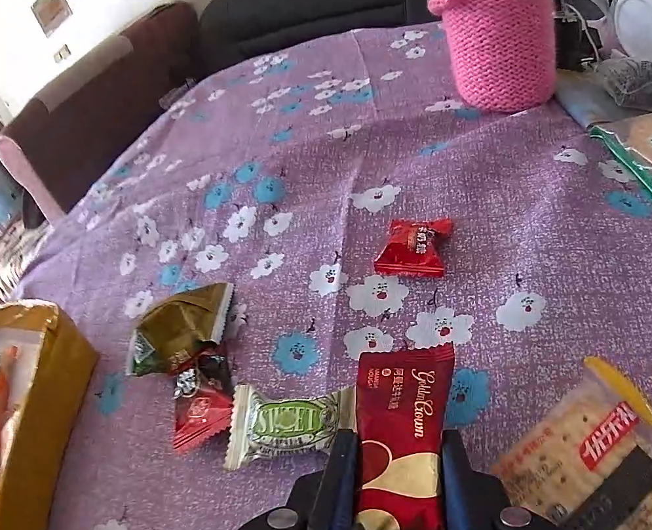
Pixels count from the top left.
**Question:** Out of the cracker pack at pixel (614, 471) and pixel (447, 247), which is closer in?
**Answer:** cracker pack at pixel (614, 471)

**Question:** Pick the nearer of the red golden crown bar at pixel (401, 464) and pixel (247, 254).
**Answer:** red golden crown bar at pixel (401, 464)

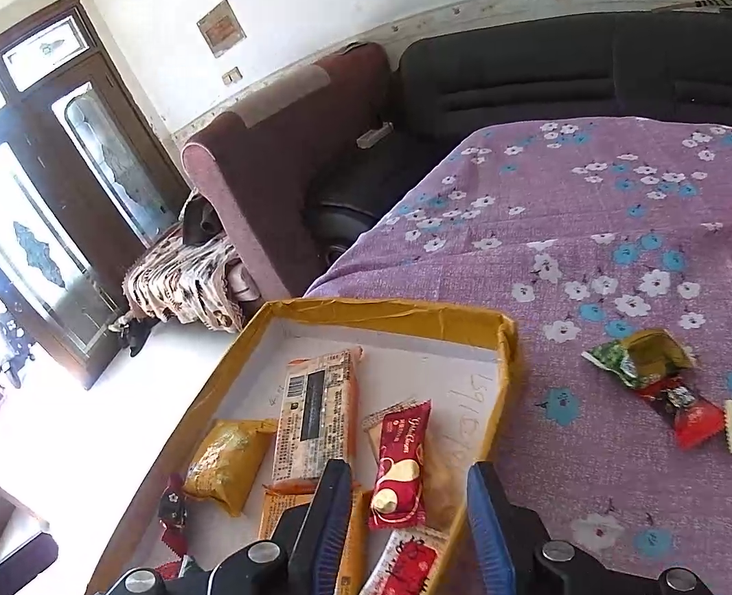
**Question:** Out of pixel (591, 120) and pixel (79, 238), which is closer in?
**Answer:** pixel (591, 120)

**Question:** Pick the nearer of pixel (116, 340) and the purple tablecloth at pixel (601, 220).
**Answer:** purple tablecloth at pixel (601, 220)

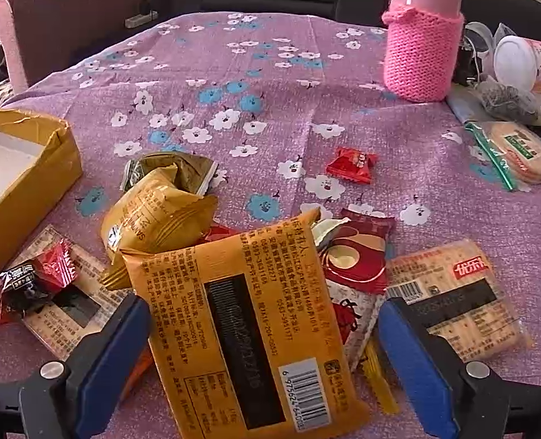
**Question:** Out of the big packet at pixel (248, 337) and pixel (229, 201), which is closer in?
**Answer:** big packet at pixel (248, 337)

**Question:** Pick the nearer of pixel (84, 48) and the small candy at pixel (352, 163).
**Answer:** small candy at pixel (352, 163)

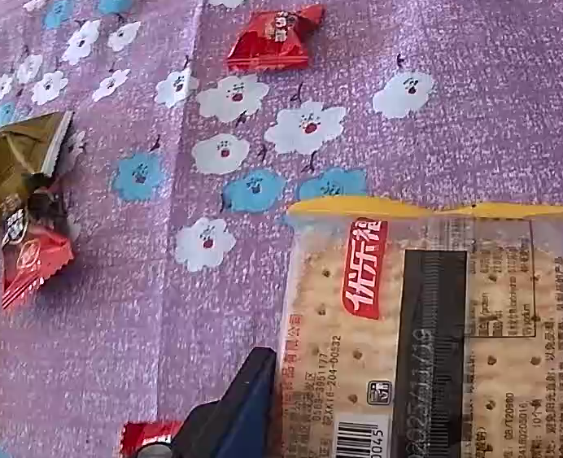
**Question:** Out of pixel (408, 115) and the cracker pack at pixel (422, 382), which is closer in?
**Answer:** cracker pack at pixel (422, 382)

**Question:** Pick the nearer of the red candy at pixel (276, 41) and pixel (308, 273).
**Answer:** pixel (308, 273)

